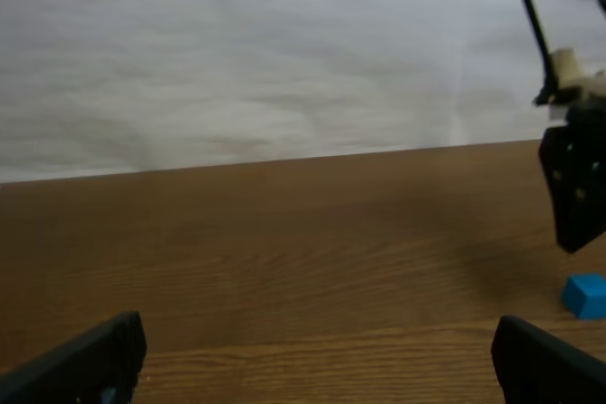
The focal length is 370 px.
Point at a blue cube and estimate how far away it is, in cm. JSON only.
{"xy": [589, 296], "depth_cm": 29.4}
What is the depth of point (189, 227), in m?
0.463
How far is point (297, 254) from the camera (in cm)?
40.6
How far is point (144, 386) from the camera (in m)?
0.273
